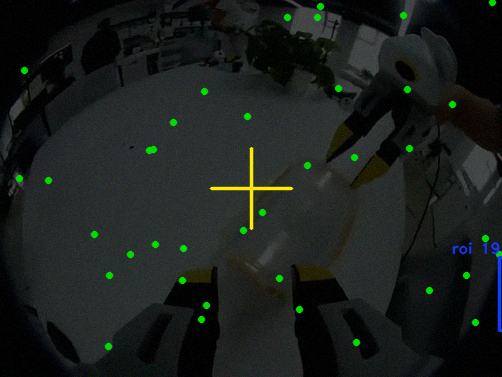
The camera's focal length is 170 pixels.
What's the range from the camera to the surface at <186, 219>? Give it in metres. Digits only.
0.220

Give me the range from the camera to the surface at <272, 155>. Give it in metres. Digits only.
0.325

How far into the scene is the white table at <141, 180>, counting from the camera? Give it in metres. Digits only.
0.242

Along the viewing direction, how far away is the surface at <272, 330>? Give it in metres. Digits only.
0.148

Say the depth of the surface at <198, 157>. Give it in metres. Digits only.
0.291

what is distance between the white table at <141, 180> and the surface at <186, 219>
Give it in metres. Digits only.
0.119

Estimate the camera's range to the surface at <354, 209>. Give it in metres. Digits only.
0.279

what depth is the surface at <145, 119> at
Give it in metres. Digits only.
0.347

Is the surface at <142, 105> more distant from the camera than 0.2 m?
yep

